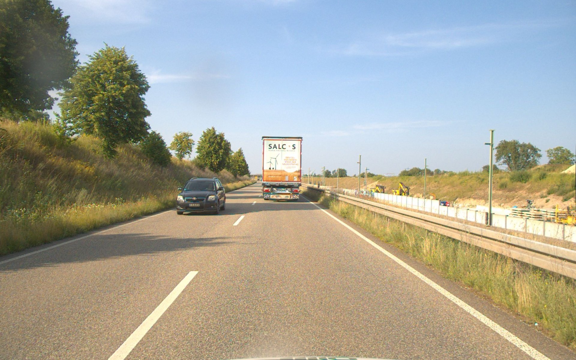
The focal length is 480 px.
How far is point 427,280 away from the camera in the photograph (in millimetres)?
7443

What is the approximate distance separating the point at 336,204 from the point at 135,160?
22.1 meters

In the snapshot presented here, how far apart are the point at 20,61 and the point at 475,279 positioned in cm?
1839

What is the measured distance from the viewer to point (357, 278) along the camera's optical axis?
7588 mm

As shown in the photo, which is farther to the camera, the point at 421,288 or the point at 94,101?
the point at 94,101

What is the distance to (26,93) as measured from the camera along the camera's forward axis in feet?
64.4

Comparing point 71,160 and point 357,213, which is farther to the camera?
point 71,160

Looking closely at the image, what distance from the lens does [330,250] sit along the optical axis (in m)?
10.5

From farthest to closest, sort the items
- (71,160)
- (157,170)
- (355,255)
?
(157,170) > (71,160) > (355,255)

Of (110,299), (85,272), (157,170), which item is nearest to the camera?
(110,299)

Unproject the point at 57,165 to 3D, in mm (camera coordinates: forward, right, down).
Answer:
(23015, -11170, -524)

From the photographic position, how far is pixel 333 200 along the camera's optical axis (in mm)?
24929

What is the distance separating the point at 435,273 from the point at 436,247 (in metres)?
0.95

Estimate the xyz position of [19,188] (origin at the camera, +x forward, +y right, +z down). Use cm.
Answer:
(1808, -1020, 42)

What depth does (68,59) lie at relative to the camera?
64.7ft

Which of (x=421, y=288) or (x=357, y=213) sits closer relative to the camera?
(x=421, y=288)

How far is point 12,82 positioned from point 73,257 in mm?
12741

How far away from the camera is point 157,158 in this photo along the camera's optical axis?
4787cm

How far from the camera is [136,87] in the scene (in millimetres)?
32456

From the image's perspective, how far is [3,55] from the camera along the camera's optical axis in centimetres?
1873

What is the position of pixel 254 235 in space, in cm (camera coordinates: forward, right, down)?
(1322, -104, 151)

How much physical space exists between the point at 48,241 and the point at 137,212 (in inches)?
285

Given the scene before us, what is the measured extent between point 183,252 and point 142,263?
1.44 meters
